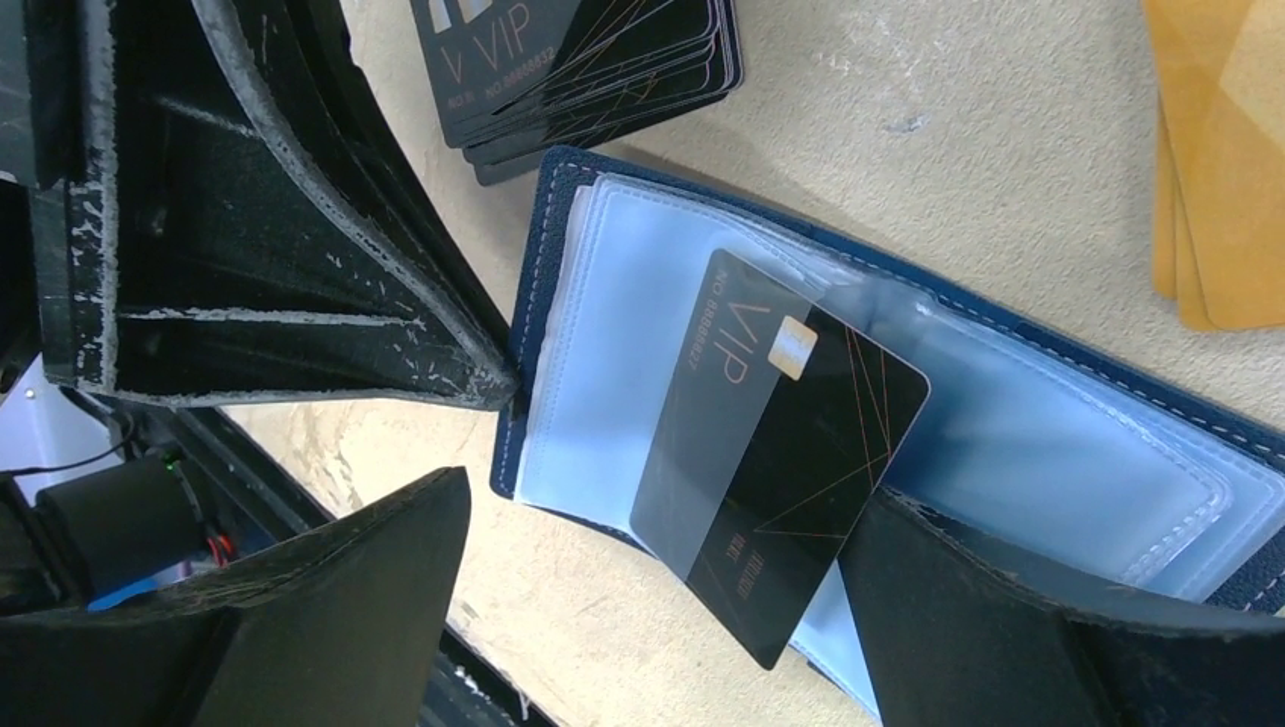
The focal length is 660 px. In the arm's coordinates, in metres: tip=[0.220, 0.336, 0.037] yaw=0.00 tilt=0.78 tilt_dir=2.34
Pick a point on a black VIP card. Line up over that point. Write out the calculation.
Black VIP card: pixel (791, 402)
Where the gripper would land: (679, 467)
Gap right in the image ≈ 0.029 m
Gap up in the image ≈ 0.024 m
Image right, in the arm's axes = (cos(yaw), sin(yaw)) = (cos(0.00), sin(0.00)) = (1.000, 0.000)
Image up, in the arm's axes = (-sin(yaw), cos(yaw)) = (0.000, 1.000)
Move = gap right × image right + gap up × image up = 0.029 × (1.000, 0.000) + 0.024 × (0.000, 1.000) = (0.029, 0.024) m
Target = tip + move = (0.220, 0.336) + (0.029, 0.024) = (0.249, 0.360) m
Distance to move = √(0.029² + 0.024²) = 0.038 m
Already lined up (within 0.02 m)? 0.038 ≥ 0.02, so no
